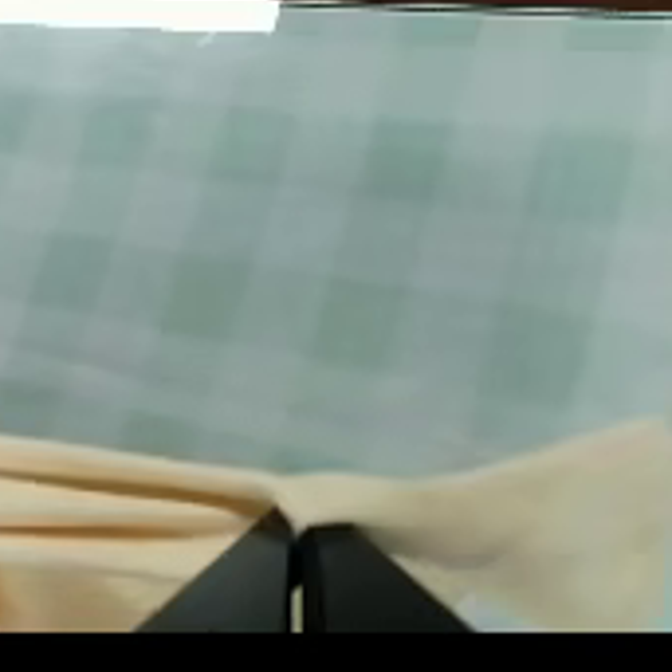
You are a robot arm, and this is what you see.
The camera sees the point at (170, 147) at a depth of 44.8 centimetres.
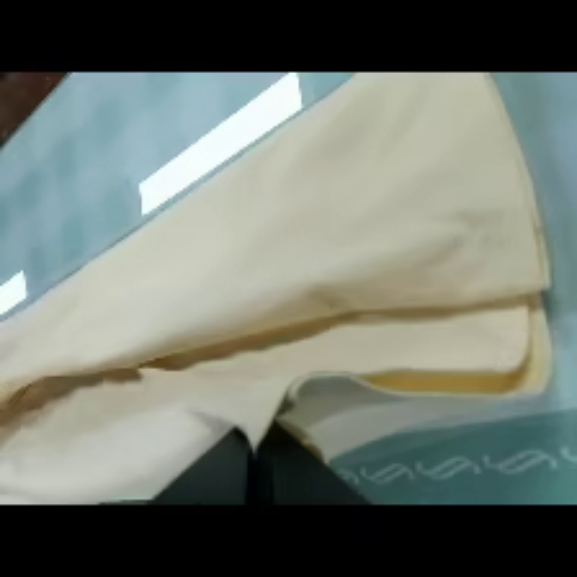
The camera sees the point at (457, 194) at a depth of 28.4 centimetres.
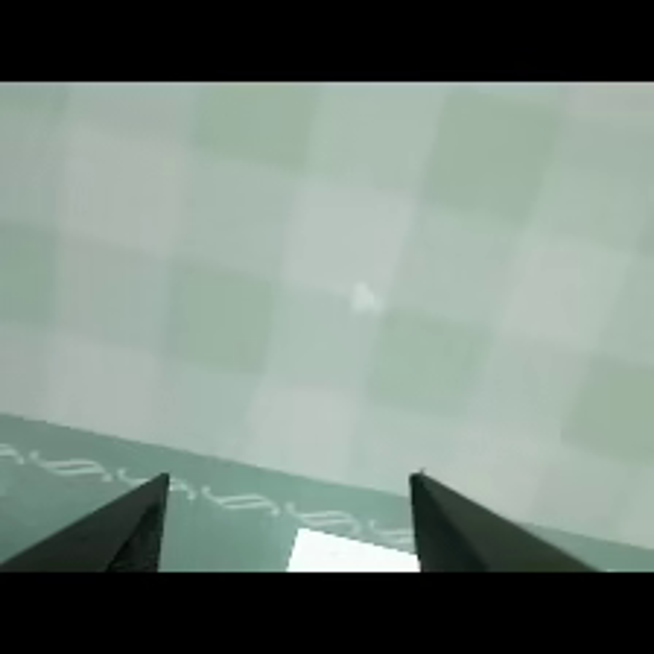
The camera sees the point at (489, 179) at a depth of 23.3 centimetres.
